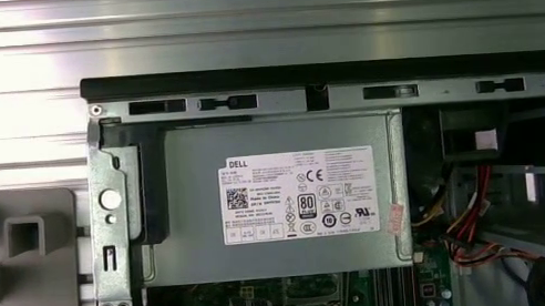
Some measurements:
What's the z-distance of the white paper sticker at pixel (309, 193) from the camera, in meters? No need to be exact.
The camera is 0.22 m from the white paper sticker at pixel (309, 193).
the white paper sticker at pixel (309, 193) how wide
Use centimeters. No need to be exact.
Around 4 cm across.
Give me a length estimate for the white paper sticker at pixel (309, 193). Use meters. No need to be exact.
around 0.08 m
